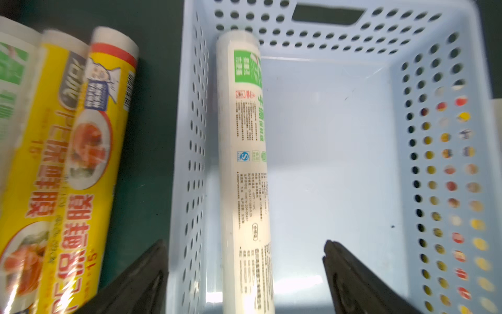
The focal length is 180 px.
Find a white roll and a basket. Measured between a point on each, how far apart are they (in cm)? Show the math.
White roll: pixel (248, 280), depth ≈ 14.2 cm
Basket: pixel (382, 144), depth ≈ 21.6 cm
Offset in the image plane ≈ 19.6 cm
Depth offset = 21.6 − 14.2 = 7.4 cm
Total distance = √(offset in the image plane² + depth offset²) = √(19.6² + 7.4²) = 21.0 cm
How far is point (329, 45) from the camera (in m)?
0.198
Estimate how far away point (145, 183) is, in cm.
19.4
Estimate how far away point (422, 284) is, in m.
0.186
